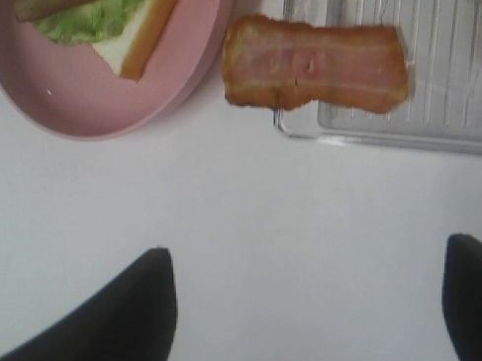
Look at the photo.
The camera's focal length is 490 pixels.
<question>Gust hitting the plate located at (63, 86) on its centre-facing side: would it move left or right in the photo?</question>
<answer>left</answer>
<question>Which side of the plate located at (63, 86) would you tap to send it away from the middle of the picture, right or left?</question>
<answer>right</answer>
